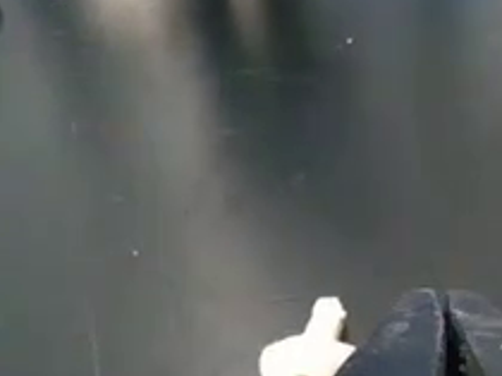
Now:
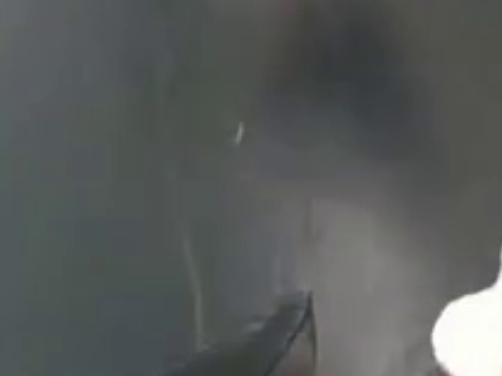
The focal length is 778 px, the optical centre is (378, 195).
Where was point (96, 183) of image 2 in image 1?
[25, 281]
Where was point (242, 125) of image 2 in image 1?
[135, 241]
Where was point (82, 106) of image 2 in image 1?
[18, 231]
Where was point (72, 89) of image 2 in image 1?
[11, 220]
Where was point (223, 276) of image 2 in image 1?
[115, 340]
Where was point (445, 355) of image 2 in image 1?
out of view
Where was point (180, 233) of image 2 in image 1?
[86, 313]
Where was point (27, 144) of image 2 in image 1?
out of view
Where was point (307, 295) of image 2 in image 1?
[175, 350]
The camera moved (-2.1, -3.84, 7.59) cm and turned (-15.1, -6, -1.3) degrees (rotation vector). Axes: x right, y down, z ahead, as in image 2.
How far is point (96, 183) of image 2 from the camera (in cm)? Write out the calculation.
Match in image 1: (25, 281)
Lens distortion: small
Corrected for the turn = (25, 281) rotated by (15.1, 6, 1.3) degrees = (118, 68)
Disparity in y = 68 − 183 = -115 px
Pixels from centre = 68 − 195 = -127 px
Depth = (focal length × move down − pixels from centre × move ahead) ÷ disparity = (778 × (-3.84) − (-127) × 7.59) ÷ (-115) = (-2987.52 − (-963.93)) ÷ (-115) = -2023.59 ÷ (-115) = 17.6 cm
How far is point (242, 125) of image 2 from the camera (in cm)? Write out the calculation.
Match in image 1: (135, 241)
Lens distortion: small
Corrected for the turn = (135, 241) rotated by (15.1, 6, 1.3) degrees = (220, 30)
Disparity in y = 30 − 125 = -95 px
Pixels from centre = 30 − 195 = -165 px
Depth = (focal length × move down − pixels from centre × move ahead) ÷ disparity = (778 × (-3.84) − (-165) × 7.59) ÷ (-95) = (-2987.52 − (-1252.35)) ÷ (-95) = -1735.17 ÷ (-95) = 18.3 cm
